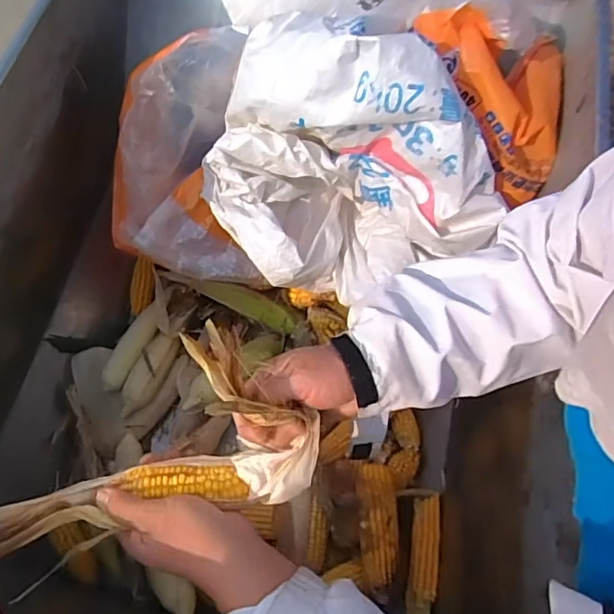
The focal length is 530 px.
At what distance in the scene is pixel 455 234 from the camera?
0.735 meters

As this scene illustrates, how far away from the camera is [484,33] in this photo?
2.258ft

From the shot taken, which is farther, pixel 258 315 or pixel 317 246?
pixel 258 315

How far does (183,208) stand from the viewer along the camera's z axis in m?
0.870

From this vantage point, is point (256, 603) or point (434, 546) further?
point (434, 546)

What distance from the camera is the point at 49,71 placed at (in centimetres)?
67.9

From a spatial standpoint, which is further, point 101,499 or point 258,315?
point 258,315

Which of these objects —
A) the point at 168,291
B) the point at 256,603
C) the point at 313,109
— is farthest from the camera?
the point at 168,291

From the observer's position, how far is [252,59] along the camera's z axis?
2.265 ft

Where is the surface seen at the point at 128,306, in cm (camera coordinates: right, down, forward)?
(-35.6, -0.2, 101.7)

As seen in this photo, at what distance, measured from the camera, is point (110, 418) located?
2.981 feet

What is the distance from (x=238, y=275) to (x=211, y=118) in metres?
0.262

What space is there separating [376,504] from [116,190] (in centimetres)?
63.3

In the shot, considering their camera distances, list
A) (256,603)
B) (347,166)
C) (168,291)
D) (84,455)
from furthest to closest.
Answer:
(168,291), (84,455), (347,166), (256,603)

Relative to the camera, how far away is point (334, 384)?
432 millimetres

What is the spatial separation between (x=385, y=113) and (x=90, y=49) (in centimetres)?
49.2

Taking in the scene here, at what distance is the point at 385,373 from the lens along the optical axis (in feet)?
1.445

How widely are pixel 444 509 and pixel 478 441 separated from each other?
0.435 ft

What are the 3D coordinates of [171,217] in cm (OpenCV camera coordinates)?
(-22.6, -15.0, 85.3)

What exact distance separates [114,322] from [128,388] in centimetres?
17.6

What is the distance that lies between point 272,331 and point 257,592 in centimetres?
61.4

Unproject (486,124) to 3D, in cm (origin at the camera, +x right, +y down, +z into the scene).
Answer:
(22.6, -23.4, 70.5)

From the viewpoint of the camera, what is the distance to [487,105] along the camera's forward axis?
2.272ft
